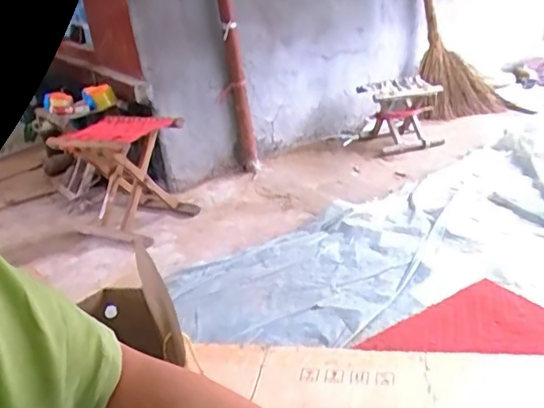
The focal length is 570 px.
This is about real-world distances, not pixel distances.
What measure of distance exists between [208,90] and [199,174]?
317 millimetres

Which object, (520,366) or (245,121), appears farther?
(245,121)

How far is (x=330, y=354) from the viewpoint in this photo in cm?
111.7

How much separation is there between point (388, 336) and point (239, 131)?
3.834ft

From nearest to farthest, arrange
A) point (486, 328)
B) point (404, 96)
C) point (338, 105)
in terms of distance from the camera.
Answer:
point (486, 328) < point (404, 96) < point (338, 105)

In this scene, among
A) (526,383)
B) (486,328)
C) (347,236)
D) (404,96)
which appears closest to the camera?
(526,383)

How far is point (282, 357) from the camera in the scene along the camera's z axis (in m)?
1.156

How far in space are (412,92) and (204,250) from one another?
1.130 m

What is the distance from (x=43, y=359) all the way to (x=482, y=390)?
0.941m

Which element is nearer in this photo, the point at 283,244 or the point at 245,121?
the point at 283,244

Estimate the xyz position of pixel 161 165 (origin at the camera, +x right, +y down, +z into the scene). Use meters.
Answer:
(-0.407, -0.142, 2.085)

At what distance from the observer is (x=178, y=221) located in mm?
1846

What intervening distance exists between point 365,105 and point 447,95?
0.497m

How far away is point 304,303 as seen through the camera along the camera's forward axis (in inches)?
51.41

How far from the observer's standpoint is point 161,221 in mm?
1855

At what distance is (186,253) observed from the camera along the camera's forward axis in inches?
65.52

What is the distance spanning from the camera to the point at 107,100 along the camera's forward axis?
6.624ft

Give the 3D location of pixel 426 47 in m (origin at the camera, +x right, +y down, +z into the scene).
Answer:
(0.695, -0.706, 2.554)

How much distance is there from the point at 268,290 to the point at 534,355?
602mm

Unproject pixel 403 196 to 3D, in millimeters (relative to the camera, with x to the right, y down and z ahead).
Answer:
(420, -24, 1815)

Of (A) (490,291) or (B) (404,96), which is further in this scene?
(B) (404,96)

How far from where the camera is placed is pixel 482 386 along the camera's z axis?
3.469 feet

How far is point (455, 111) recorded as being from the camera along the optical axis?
2787 millimetres
